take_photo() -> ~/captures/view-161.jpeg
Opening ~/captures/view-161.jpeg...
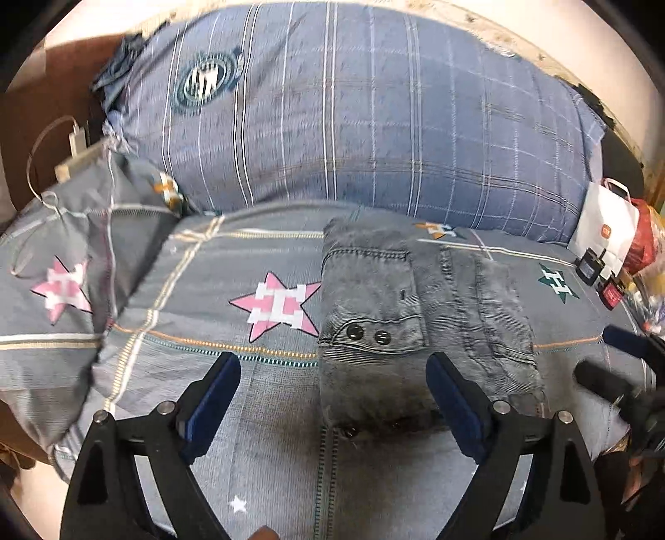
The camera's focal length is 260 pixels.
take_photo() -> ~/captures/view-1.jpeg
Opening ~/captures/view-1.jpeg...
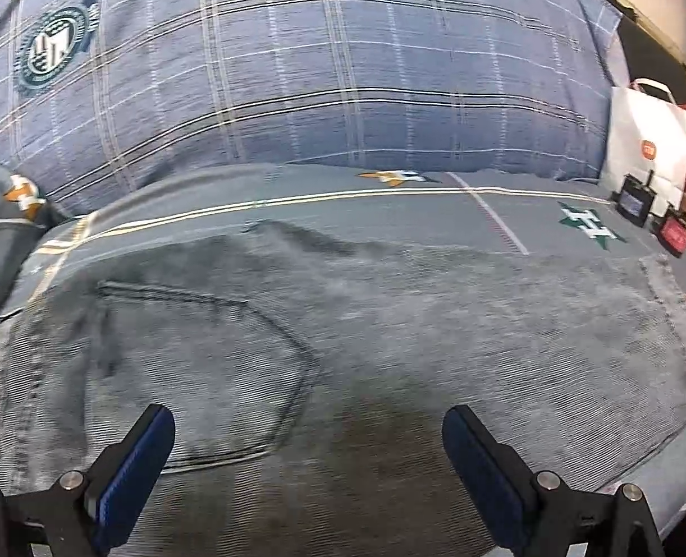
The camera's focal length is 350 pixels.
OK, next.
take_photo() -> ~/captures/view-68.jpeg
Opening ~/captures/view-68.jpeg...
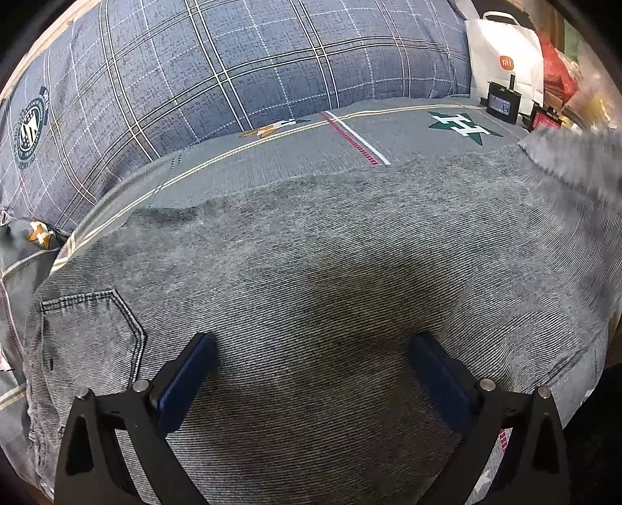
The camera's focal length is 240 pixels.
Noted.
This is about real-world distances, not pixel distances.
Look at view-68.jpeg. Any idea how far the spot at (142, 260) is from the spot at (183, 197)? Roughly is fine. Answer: 0.09m
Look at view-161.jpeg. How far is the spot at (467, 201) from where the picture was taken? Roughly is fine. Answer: 0.44m
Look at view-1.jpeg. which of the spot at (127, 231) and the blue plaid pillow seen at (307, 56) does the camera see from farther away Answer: The blue plaid pillow seen at (307, 56)
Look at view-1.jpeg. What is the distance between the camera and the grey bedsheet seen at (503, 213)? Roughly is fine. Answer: 0.34m
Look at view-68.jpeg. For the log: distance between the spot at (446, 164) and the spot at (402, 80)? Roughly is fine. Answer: 0.31m
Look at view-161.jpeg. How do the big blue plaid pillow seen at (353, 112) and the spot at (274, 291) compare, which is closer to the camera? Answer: The spot at (274, 291)
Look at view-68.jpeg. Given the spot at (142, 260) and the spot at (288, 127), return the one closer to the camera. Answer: The spot at (142, 260)
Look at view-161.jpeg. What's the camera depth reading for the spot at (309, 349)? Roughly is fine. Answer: 0.25m
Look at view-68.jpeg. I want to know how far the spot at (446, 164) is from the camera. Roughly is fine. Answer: 0.16m
